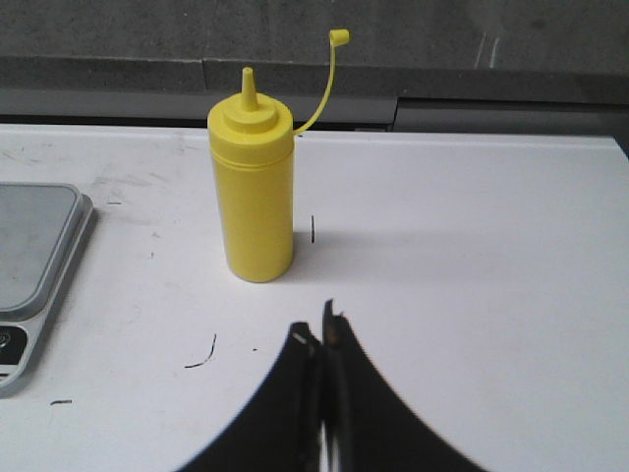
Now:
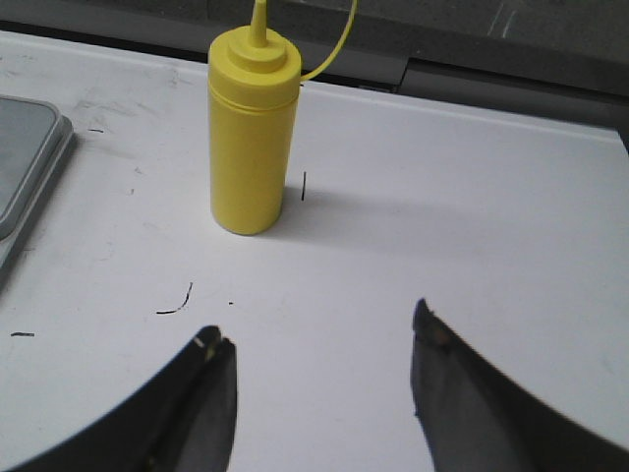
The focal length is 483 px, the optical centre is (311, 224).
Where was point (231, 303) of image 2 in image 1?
[255, 349]
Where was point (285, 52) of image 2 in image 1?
[276, 112]
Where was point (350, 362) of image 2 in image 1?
hidden
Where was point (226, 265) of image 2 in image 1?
[246, 314]
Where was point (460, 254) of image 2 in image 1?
[472, 276]
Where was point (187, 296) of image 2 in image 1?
[212, 348]
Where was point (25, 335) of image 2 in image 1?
[63, 403]
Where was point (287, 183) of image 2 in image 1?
[295, 229]
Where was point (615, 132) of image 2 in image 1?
[611, 139]
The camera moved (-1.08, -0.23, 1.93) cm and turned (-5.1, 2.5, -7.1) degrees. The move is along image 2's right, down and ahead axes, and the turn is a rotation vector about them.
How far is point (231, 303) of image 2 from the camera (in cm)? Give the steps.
Match in image 1: (255, 349)
Lens distortion: small
Without the rotation = (255, 349) rotated by (5.1, -2.5, 7.1) degrees = (223, 296)
Parallax in x = 223 - 231 = -8 px, too small to triangulate
Depth ≈ 38.8 cm
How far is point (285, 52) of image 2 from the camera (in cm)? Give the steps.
Match in image 1: (276, 112)
Lens distortion: small
Without the rotation = (276, 112) rotated by (5.1, -2.5, 7.1) degrees = (271, 60)
Parallax in x = 271 - 285 = -14 px
Pixels from centre = 271 - 311 = -40 px
Depth = (focal length × move right - pixels from centre × move ahead) / parallax = (483 × (-1.08) - (-40) × 1.93) / (-14) = (-521.64 - (-77.2)) / (-14) = -444.44 / (-14) = 31.7 cm
